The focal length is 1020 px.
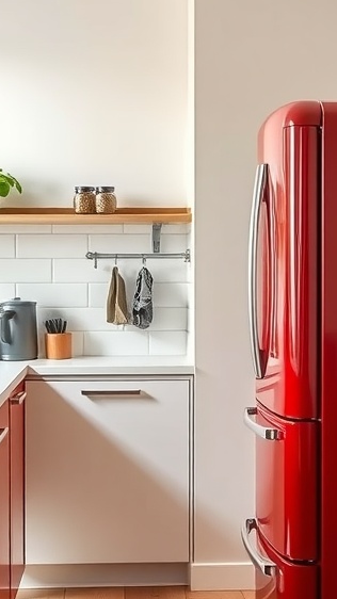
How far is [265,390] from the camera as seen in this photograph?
3083 millimetres

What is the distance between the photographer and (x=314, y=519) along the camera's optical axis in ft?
9.11

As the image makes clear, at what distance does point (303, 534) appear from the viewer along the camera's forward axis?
2775 mm

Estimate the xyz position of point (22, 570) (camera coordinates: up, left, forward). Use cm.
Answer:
(-96, 51, 367)

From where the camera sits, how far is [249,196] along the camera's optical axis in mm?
3966

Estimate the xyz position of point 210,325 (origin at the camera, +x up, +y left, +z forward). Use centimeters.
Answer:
(-10, -16, 397)

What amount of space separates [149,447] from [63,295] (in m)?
0.83

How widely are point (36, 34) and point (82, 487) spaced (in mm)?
1917

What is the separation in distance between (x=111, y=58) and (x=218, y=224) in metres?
0.96

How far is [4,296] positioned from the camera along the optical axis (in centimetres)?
440

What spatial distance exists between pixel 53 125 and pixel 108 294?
77 cm

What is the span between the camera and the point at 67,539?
3960 mm

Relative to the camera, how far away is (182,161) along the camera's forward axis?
4.40m

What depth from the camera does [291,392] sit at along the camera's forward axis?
9.12 ft

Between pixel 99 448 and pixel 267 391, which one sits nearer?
pixel 267 391

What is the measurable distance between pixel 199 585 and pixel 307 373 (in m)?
1.56

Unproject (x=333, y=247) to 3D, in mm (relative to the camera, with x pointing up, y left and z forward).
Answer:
(140, -445, 2736)

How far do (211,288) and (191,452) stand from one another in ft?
2.10

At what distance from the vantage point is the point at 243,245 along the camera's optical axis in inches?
157

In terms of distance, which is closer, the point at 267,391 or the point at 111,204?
the point at 267,391

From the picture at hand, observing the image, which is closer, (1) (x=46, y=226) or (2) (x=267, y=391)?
(2) (x=267, y=391)
